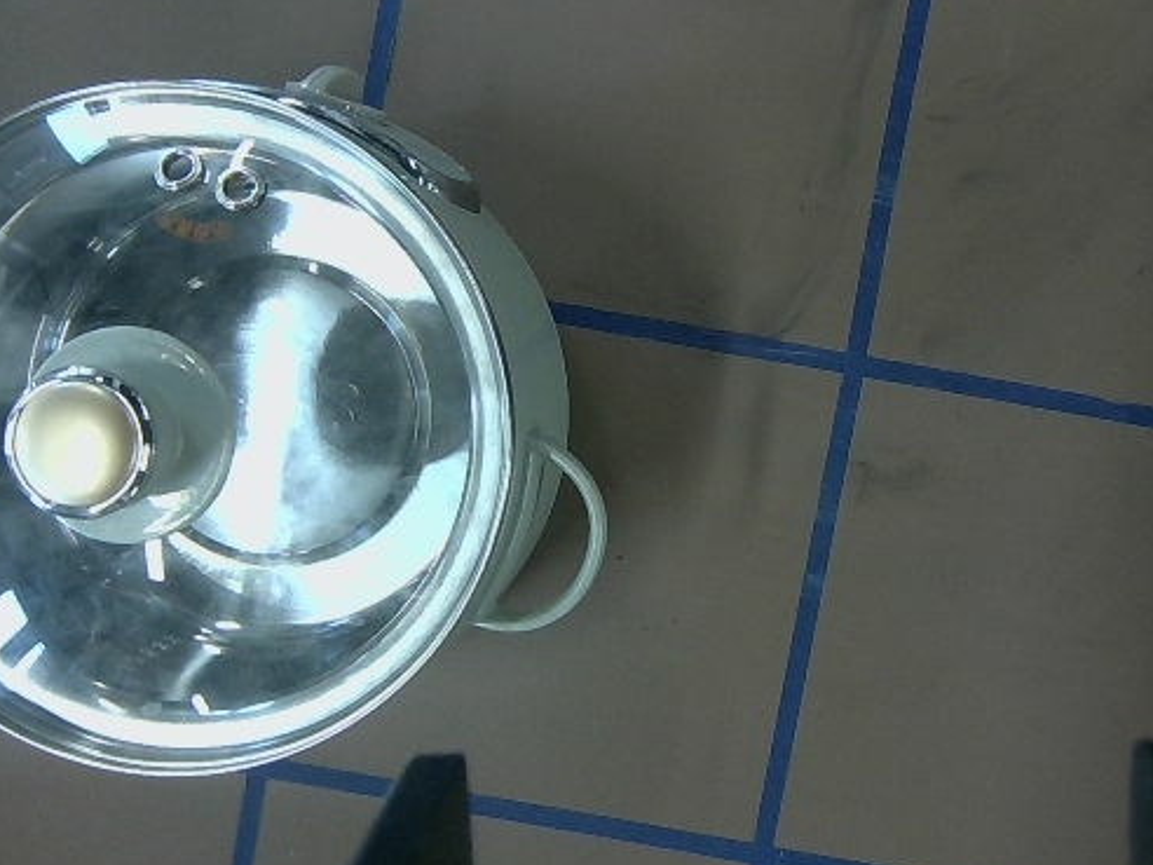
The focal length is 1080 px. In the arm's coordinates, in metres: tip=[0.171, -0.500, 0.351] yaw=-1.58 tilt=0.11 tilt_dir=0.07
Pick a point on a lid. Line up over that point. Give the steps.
Lid: pixel (233, 420)
Where the gripper would land: (747, 503)
Gap right in the image: about -0.169 m
Gap up in the image: about 0.048 m
Image right, in the arm's axes = (cos(yaw), sin(yaw)) = (cos(-1.58), sin(-1.58)) = (-0.009, -1.000)
Image up, in the arm's axes = (-sin(yaw), cos(yaw)) = (1.000, -0.009)
Move = gap right * image right + gap up * image up = -0.169 * (-0.009, -1.000) + 0.048 * (1.000, -0.009) = (0.050, 0.169) m
Goal = tip + move = (0.171, -0.500) + (0.050, 0.169) = (0.221, -0.331) m
Distance to move = sqrt(0.050^2 + 0.169^2) = 0.176 m
Lined up before moving (within 0.02 m)? 0.176 >= 0.02, so no
